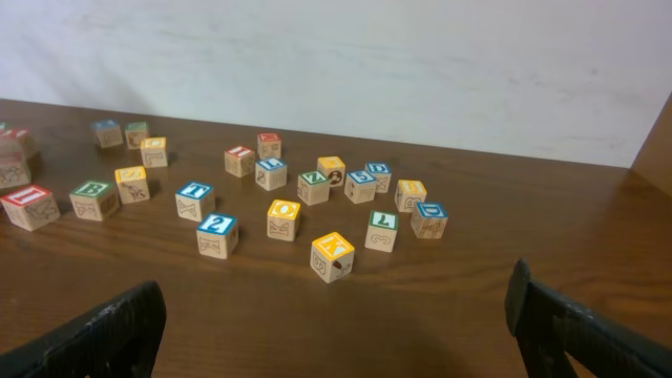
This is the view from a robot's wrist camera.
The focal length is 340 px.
The gripper needs to line up with the block at (x=28, y=204); what side-to-side move does that take in cm? Answer in a sentence.

The side-to-side move that centers the gripper on the block at (x=28, y=204) is 29.5 centimetres left.

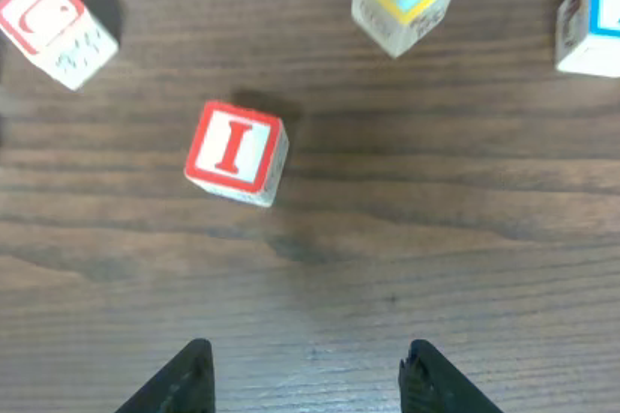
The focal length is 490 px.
The gripper needs to line up with the block at (x=619, y=9); what side-to-side move does that take in cm? Answer in a sentence.

The side-to-side move that centers the gripper on the block at (x=619, y=9) is 11.7 centimetres right.

